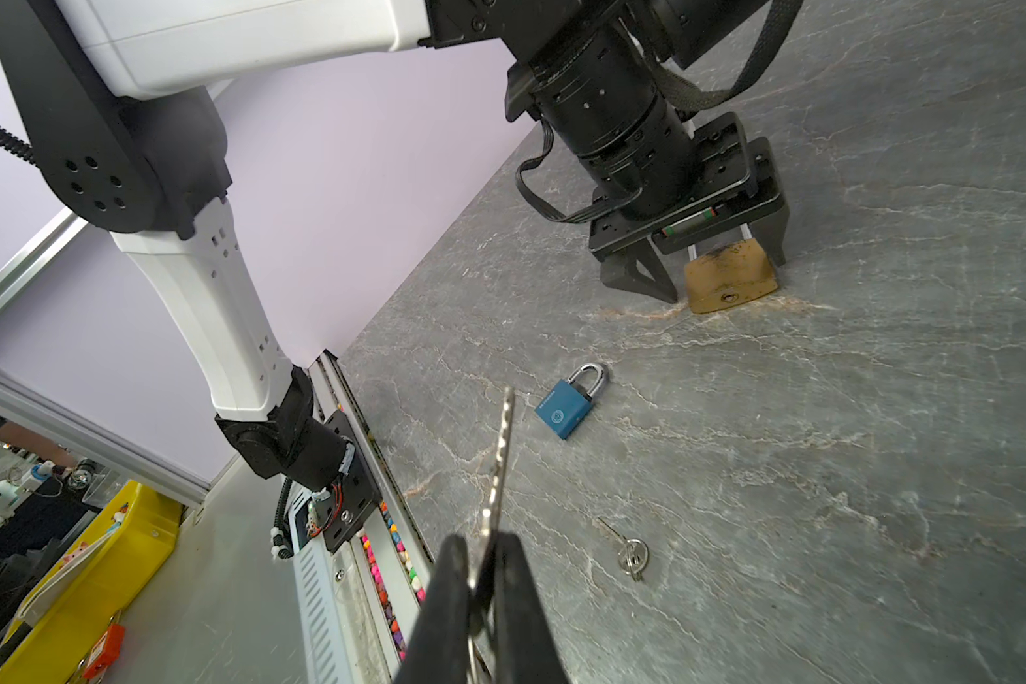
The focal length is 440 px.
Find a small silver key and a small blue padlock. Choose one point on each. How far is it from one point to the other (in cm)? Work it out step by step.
Small silver key: at (633, 554), depth ~ 26.1 cm
Small blue padlock: at (563, 407), depth ~ 34.6 cm
Offset in the image plane ~ 6.8 cm
Depth offset = 34.6 - 26.1 = 8.5 cm
Distance = sqrt(offset in the image plane**2 + depth offset**2) = sqrt(6.8**2 + 8.5**2) = 10.9 cm
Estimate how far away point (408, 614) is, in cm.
34.1
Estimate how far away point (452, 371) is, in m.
0.50
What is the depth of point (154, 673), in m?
0.51
